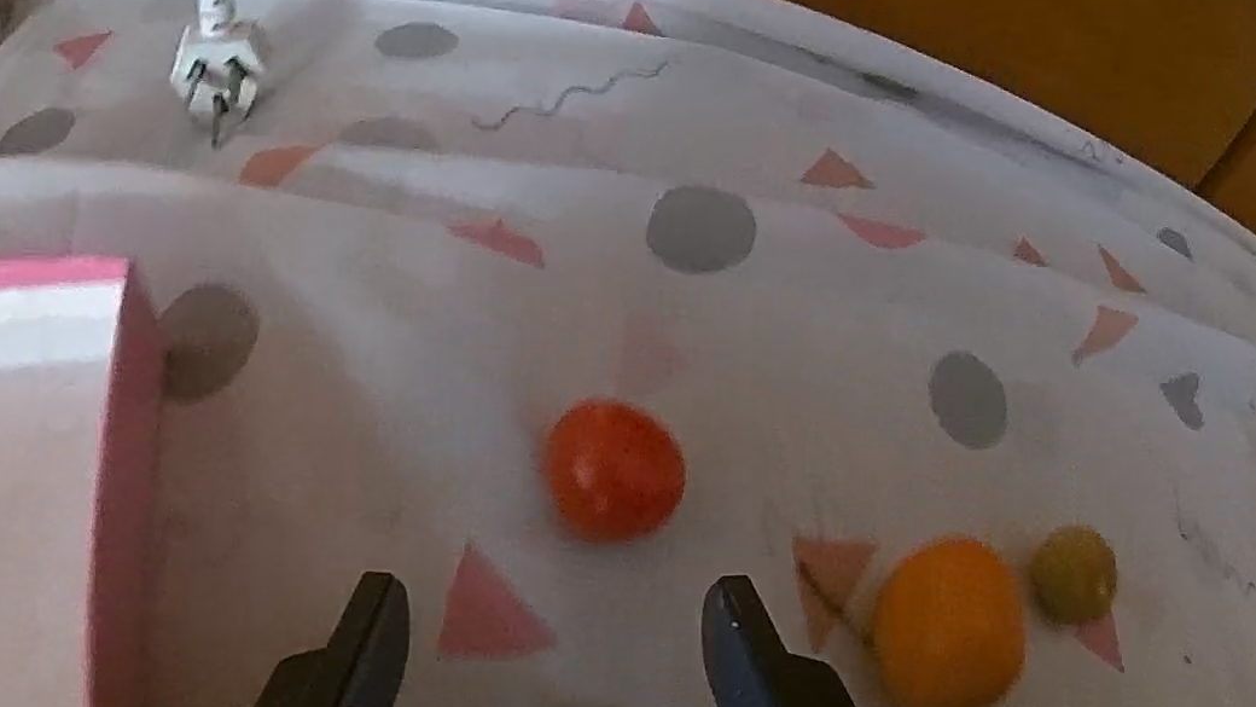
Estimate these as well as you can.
[INFO] the red tomato at (x=615, y=471) physical width: 1.1 inches
[INFO] the pink-rimmed box at (x=126, y=459) distance to camera: 4.8 inches
